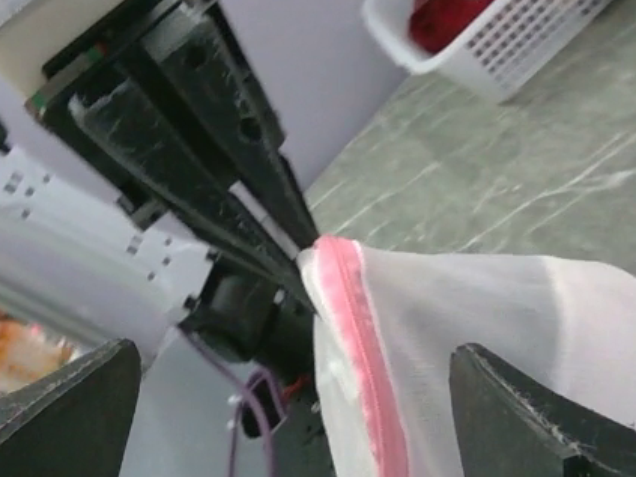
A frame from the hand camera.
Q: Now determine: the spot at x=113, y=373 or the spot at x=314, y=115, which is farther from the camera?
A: The spot at x=314, y=115 sits farther back.
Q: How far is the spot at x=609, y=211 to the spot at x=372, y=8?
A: Approximately 15.9 inches.
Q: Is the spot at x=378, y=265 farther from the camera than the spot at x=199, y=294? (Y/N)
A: N
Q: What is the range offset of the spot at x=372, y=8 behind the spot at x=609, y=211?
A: 11.1 inches behind.
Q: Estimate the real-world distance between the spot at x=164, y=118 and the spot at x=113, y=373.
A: They're about 4.3 inches apart.
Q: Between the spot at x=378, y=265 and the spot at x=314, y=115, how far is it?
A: 25.8 inches or so.
